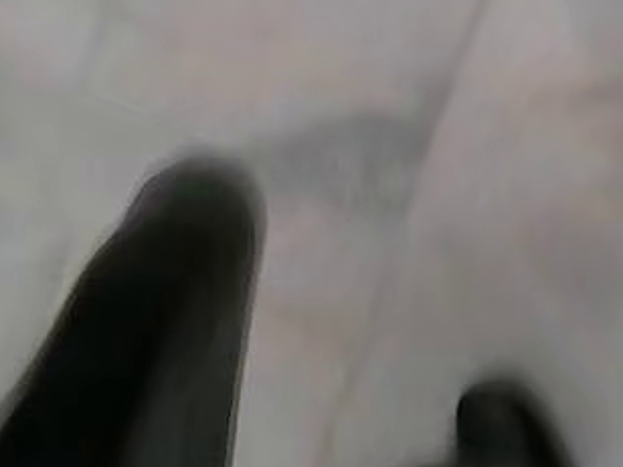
Work out how far the spot at (x=124, y=138) is from the camera's viewpoint.
Maybe 72.3 cm.

I'd like the distance from the camera to the spot at (x=108, y=21).
I'd say 74.3 cm.

Depth estimate for the spot at (x=338, y=352), please.
64.4 cm or so.

